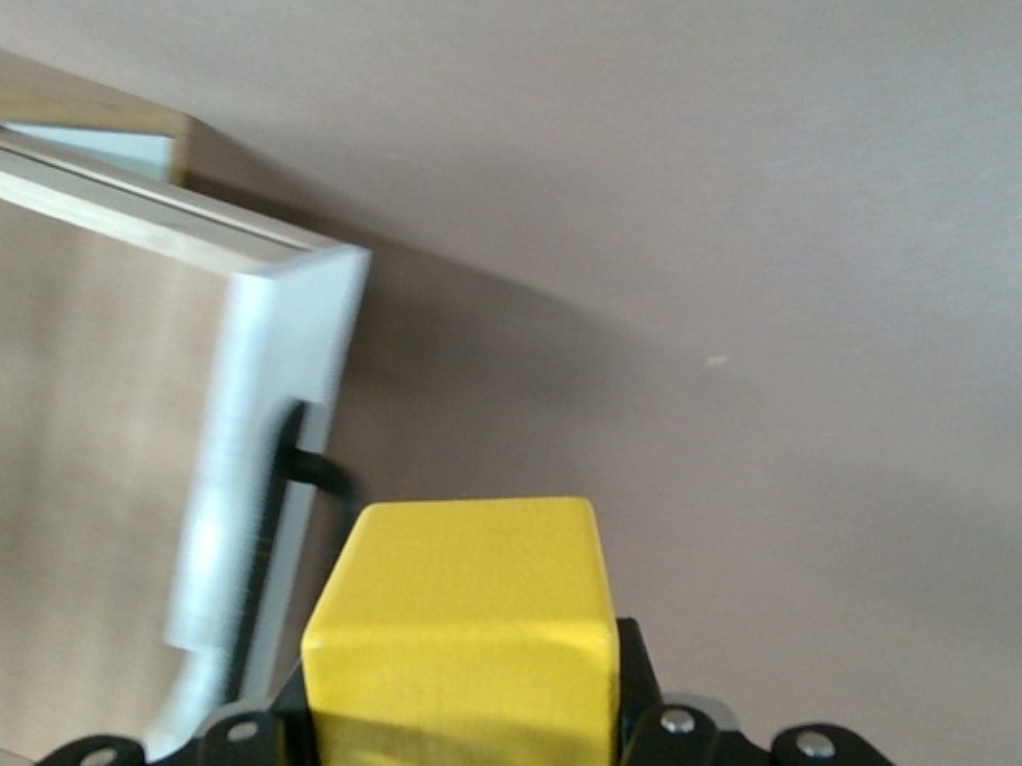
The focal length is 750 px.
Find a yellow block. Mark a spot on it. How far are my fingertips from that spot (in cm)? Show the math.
Where the fingertips would meet: at (479, 653), depth ≈ 16.4 cm
Yellow block: at (460, 639), depth ≈ 11.0 cm
Ahead = object depth − fingertip depth = 11.0 − 16.4 = -5.4 cm
Right of the fingertips ≈ 0.1 cm
Down from the fingertips ≈ -2.2 cm
Distance = √(ahead² + right² + down²) = √((-5.4)² + 0.1² + (-2.2)²) = 5.8 cm
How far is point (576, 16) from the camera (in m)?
0.353
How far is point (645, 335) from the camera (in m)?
0.387
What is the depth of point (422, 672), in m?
0.111
